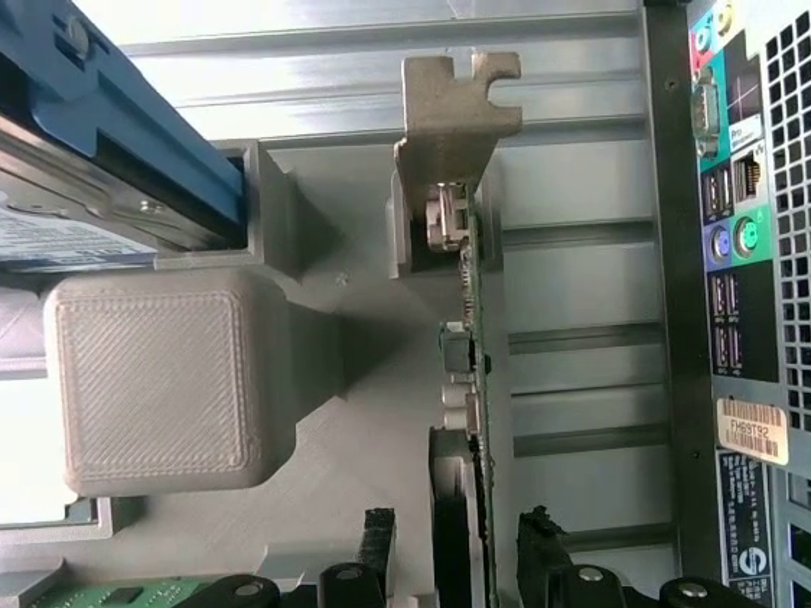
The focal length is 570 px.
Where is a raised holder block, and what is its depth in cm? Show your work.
Position in the image: (160, 374)
Opposite edges: (188, 271), (204, 490)
Apparent size = sqrt((204 - 188)^2 + (490 - 271)^2) = 220 px
Real size: about 2.8 cm
Distance = focal length * real size / apparent size = 570 * 2.8 / 220 = 7.3 cm
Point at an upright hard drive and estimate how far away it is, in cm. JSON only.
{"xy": [59, 217], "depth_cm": 12.5}
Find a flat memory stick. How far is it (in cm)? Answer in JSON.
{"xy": [75, 600], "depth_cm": 19.5}
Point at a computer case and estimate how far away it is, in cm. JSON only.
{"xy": [794, 217], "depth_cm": 15.5}
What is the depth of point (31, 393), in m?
0.192
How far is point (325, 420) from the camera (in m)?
0.213
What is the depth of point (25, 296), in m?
0.204
